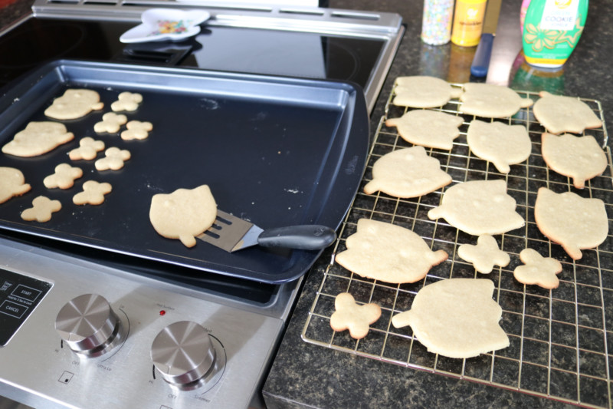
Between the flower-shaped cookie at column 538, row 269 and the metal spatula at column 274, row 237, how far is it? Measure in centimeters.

The distance is about 26.5 cm.

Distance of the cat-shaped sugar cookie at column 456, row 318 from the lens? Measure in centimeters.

69.1 cm.

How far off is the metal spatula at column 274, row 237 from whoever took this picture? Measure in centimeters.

About 74.3 cm.

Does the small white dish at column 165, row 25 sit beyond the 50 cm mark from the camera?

Yes

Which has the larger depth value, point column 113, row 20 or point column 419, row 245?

Point column 113, row 20.

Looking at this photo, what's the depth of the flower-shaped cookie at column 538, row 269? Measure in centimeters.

The depth is 71.8 cm.

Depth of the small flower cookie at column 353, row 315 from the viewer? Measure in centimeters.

It's roughly 69.5 cm from the lens.

